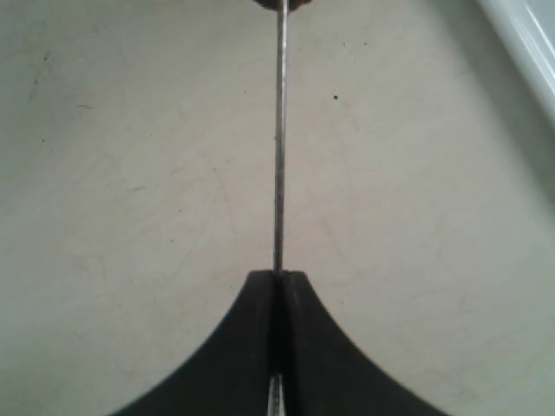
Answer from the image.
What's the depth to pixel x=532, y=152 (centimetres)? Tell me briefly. Pixel x=532, y=152 lies at roughly 17.8 cm from the camera.
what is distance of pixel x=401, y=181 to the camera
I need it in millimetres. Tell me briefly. From the viewpoint of this photo, pixel x=401, y=181 is 184 mm away.
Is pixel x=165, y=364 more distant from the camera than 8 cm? Yes
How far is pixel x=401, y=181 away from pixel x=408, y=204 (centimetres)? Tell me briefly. Measured in 3D, the distance from pixel x=401, y=181 to pixel x=408, y=204 is 1.0 cm.
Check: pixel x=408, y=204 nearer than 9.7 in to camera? Yes
